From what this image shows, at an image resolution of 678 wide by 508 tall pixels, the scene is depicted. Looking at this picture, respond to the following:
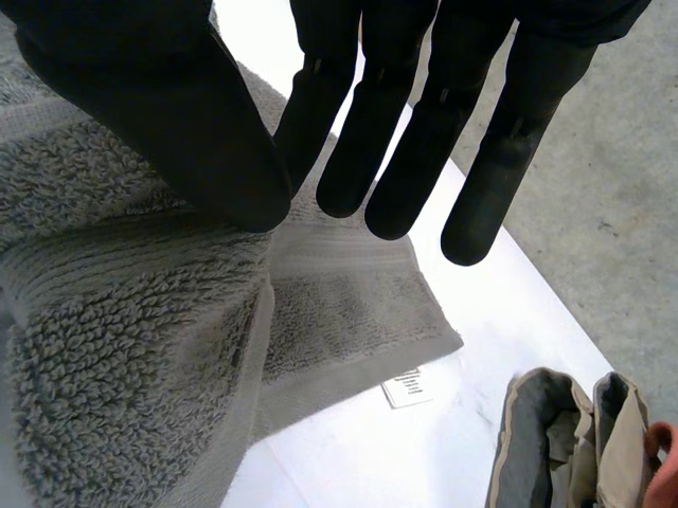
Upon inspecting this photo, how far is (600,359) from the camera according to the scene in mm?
579

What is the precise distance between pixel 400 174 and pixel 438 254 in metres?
0.279

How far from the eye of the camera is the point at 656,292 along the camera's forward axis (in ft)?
1.816

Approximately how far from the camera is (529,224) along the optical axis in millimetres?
612

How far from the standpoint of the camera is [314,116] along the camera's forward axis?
0.436ft

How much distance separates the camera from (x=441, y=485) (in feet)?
0.749

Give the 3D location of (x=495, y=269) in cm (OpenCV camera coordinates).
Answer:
(18.6, 2.2, 48.5)

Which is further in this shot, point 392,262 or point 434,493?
point 392,262

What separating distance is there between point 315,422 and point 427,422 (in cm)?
8.6

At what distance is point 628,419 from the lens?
0.279m

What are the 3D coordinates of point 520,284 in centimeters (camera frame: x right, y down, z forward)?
(23.2, 4.2, 52.2)

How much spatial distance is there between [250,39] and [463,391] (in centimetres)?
35.0

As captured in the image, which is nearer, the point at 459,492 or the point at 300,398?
the point at 300,398

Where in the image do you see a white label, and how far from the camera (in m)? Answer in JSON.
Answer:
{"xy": [407, 388], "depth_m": 0.254}

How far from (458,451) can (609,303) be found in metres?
0.458

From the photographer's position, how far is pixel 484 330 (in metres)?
0.371

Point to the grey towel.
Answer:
(127, 349)

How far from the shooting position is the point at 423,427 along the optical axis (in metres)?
0.245

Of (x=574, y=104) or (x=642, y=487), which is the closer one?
(x=642, y=487)
